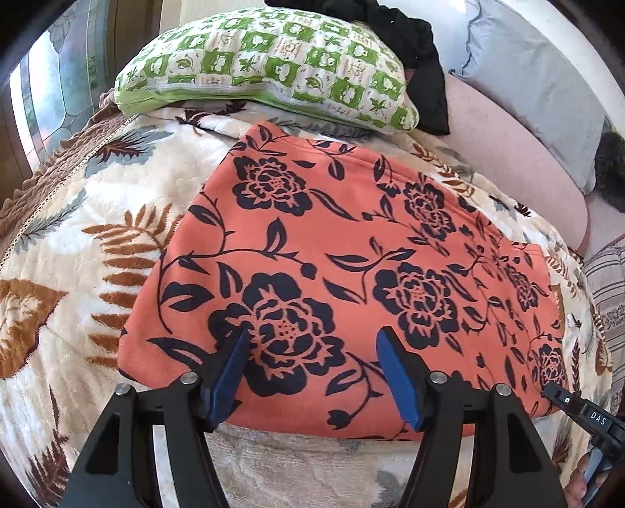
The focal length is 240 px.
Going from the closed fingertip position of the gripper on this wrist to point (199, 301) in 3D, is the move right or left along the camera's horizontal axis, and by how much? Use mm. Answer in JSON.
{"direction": "left", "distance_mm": 62}

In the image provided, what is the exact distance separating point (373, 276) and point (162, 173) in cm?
24.0

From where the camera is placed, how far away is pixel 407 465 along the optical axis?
4.52 inches

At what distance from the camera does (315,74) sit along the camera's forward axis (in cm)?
24.5

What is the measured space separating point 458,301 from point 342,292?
106 mm

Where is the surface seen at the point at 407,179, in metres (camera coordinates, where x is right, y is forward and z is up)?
(0.115, 0.256, 0.106)

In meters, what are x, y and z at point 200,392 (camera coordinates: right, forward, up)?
(-0.037, 0.067, -0.042)

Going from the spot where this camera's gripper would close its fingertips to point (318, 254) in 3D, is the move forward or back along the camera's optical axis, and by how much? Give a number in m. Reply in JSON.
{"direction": "forward", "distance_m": 0.034}

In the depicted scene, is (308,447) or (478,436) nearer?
(478,436)

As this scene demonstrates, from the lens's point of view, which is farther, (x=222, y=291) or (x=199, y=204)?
(x=199, y=204)

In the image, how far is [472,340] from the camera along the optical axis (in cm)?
15.4

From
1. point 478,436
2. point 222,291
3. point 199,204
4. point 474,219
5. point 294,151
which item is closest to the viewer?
point 478,436

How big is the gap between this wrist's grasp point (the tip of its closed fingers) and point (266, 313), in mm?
27

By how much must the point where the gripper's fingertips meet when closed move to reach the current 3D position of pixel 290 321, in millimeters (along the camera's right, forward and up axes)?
(-12, 2, 5)

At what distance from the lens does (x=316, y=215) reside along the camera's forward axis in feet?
0.615

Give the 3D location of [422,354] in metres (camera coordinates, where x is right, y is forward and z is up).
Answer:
(0.071, 0.134, -0.054)

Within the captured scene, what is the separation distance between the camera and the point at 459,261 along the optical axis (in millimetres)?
207

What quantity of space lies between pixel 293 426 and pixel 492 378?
0.152 m

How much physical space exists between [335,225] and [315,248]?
0.112 ft

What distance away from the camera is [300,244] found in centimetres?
16.5

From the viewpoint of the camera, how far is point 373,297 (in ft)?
0.507

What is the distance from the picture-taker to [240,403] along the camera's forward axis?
10.0cm

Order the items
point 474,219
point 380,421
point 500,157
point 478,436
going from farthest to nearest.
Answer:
point 500,157
point 474,219
point 380,421
point 478,436

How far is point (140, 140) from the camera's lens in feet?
0.803

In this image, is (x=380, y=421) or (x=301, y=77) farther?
(x=301, y=77)

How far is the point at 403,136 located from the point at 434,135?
71mm

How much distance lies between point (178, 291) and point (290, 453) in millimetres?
114
